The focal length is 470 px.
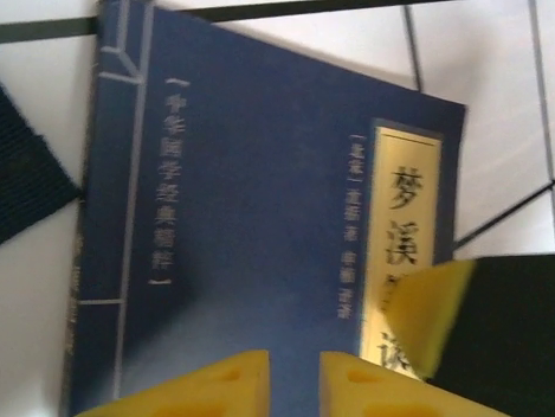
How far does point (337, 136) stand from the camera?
14.2cm

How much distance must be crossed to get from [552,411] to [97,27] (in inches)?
5.13

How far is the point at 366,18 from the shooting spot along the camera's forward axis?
0.16 metres

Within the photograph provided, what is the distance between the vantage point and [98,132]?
4.07 inches

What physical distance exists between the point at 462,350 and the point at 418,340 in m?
0.01

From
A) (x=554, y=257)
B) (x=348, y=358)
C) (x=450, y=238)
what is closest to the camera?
(x=348, y=358)

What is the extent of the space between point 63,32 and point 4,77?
16 mm

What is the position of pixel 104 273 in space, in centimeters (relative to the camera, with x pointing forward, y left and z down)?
(10.6, 3.9, 1.4)

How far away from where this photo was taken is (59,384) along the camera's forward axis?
106 mm

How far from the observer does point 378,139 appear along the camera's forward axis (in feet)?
0.50

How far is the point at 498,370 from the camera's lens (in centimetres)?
10.6

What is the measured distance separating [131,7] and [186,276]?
2.54 inches

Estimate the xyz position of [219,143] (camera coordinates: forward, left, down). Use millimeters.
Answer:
(120, 15, -17)

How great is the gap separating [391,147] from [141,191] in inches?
3.34

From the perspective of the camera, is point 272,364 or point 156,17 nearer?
point 156,17

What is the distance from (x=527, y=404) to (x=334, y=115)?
0.09 m

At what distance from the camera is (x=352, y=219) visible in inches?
5.77

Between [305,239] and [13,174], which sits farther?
[305,239]

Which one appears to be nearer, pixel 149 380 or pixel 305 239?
pixel 149 380

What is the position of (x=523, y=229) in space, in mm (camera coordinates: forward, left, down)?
(228, -122, 10)

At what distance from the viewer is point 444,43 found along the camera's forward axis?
18.4cm

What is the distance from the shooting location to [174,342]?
11.6 cm

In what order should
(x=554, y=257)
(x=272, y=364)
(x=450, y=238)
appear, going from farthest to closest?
(x=450, y=238)
(x=272, y=364)
(x=554, y=257)
